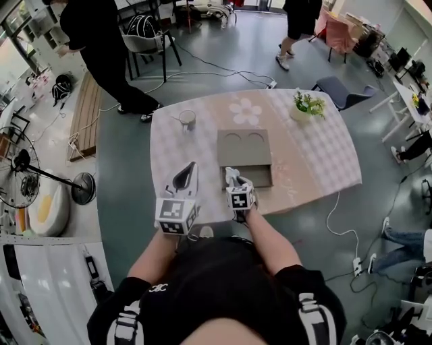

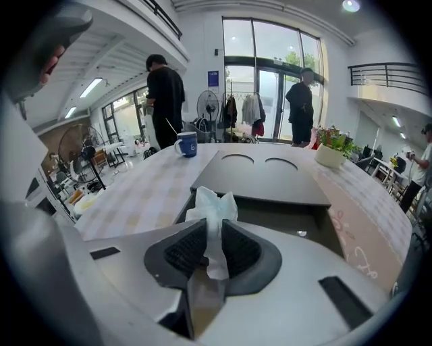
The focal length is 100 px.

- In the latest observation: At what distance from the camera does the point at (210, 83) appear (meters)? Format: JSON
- {"estimate_m": 2.41}
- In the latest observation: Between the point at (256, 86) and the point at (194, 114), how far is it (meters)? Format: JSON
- {"estimate_m": 2.16}
